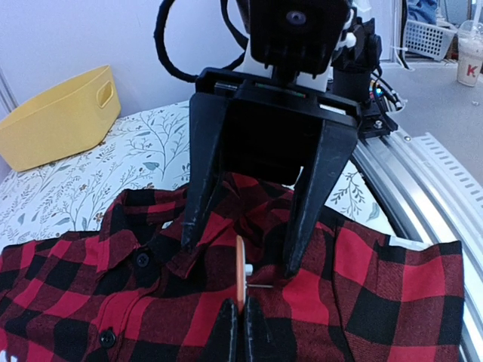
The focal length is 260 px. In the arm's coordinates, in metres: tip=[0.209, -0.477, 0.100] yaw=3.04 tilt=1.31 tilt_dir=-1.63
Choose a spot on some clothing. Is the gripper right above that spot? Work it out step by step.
Clothing: pixel (116, 293)
Spot straight below the gripper: (262, 350)
Gap right in the image ≈ -0.103 m
Gap up in the image ≈ 0.030 m
Image right, in the arm's axes = (cos(yaw), sin(yaw)) = (cos(3.04), sin(3.04)) = (-0.995, 0.101)
Image up, in the arm's axes = (-sin(yaw), cos(yaw)) = (-0.101, -0.995)
Move = gap right · image right + gap up · image up = -0.103 · (-0.995, 0.101) + 0.030 · (-0.101, -0.995) = (0.099, -0.040) m
Target = tip + move = (0.209, -0.477) + (0.099, -0.040) = (0.308, -0.517) m
Distance to move = √(0.099² + (-0.040)²) = 0.107 m
Lined up (within 0.02 m)? 0.107 ≥ 0.02, so no
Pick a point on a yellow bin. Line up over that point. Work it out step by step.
Yellow bin: pixel (68, 120)
Spot straight below the gripper: (262, 350)
Gap right in the image ≈ -0.306 m
Gap up in the image ≈ 0.309 m
Image right, in the arm's axes = (cos(yaw), sin(yaw)) = (cos(3.04), sin(3.04)) = (-0.995, 0.101)
Image up, in the arm's axes = (-sin(yaw), cos(yaw)) = (-0.101, -0.995)
Move = gap right · image right + gap up · image up = -0.306 · (-0.995, 0.101) + 0.309 · (-0.101, -0.995) = (0.273, -0.338) m
Target = tip + move = (0.209, -0.477) + (0.273, -0.338) = (0.482, -0.815) m
Distance to move = √(0.273² + (-0.338)²) = 0.434 m
Lined up before the move (within 0.02 m)? 0.434 ≥ 0.02, so no
